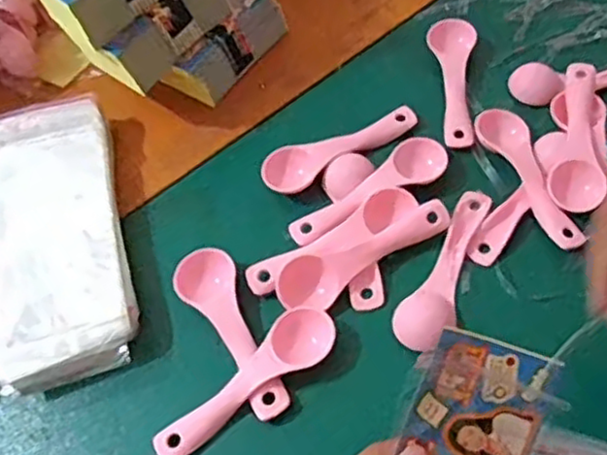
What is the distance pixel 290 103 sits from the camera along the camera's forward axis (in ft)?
1.684

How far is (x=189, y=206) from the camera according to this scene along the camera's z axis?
47.7 cm

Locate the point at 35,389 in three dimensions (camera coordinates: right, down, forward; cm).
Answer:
(-15.3, 9.3, 43.1)

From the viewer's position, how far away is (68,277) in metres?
0.441

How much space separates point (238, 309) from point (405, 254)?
0.106 m

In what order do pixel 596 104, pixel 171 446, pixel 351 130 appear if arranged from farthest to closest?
pixel 351 130, pixel 596 104, pixel 171 446

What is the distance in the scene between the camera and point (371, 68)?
1.682ft

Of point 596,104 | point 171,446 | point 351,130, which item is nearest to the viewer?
point 171,446

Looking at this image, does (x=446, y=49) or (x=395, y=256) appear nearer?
(x=395, y=256)

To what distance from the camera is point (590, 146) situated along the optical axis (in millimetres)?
421

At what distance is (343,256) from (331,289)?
0.021m

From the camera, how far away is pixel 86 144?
1.583ft

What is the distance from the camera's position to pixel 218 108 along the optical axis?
0.516m

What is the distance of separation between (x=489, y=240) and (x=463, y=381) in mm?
145

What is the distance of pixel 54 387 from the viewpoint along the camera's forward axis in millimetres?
430

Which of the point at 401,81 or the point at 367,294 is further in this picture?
the point at 401,81

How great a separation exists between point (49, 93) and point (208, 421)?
29.9 cm

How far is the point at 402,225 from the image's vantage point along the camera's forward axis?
1.389 feet

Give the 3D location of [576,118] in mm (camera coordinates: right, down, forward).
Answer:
(182, -73, 436)

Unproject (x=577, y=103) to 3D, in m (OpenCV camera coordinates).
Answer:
(0.185, -0.084, 0.440)

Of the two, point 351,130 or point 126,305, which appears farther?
point 351,130

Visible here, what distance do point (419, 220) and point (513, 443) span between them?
0.529 feet

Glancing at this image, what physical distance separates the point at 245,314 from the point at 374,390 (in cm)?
9.0
